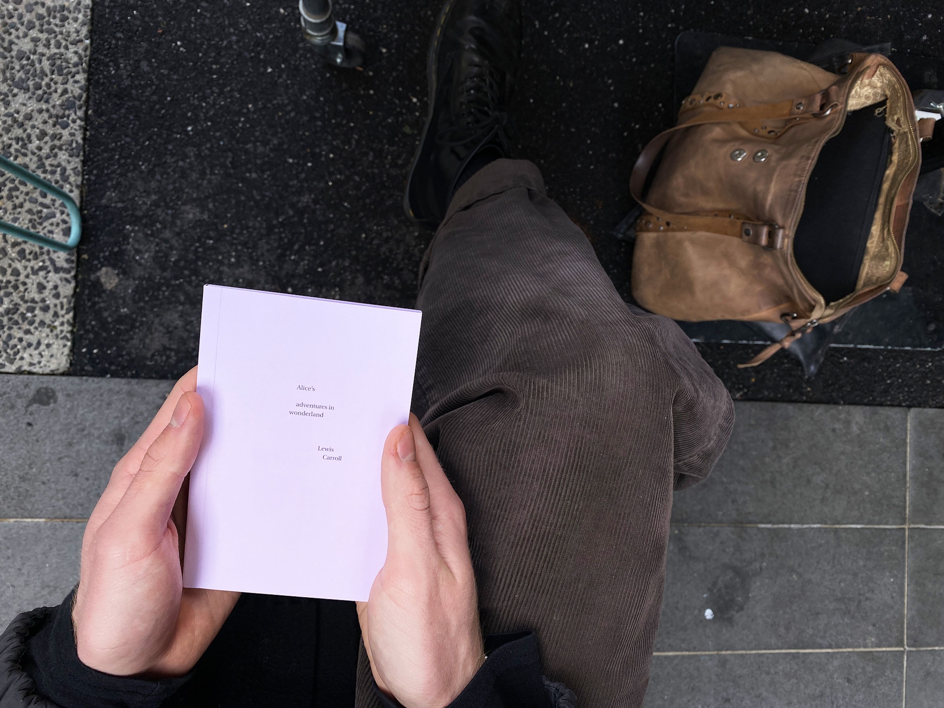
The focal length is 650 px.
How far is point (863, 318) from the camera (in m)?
0.800
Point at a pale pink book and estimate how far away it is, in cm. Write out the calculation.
Location: (294, 441)
Opposite edges: (274, 594), (316, 299)
Size in pixels = sqrt((316 - 274)**2 + (594 - 299)**2) = 298 px
Physical size ~ 18.7 cm
Depth = focal length * physical size / size in pixels = 650 * 18.7 / 298 = 40.8 cm
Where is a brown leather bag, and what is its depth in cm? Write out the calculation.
Location: (766, 192)
Opposite edges: (655, 311), (893, 64)
Size in pixels = sqrt((893 - 655)**2 + (311 - 64)**2) = 343 px
Physical size ~ 33.3 cm
Depth = focal length * physical size / size in pixels = 650 * 33.3 / 343 = 63.1 cm
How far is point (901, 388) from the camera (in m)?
0.821
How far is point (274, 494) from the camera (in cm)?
41.5
